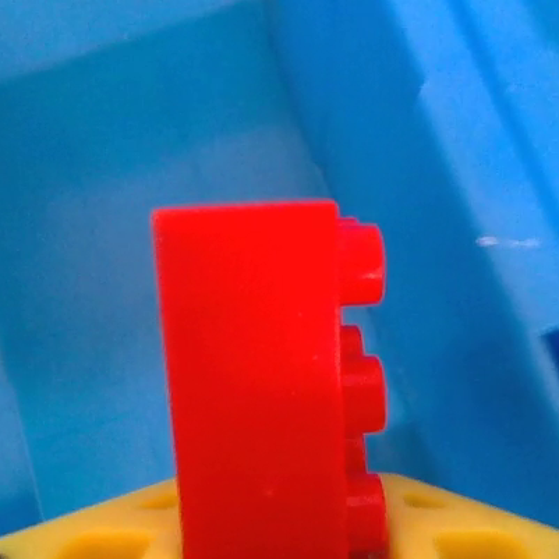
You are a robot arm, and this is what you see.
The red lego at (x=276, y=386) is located 4 cm from the end effector's fingertips.
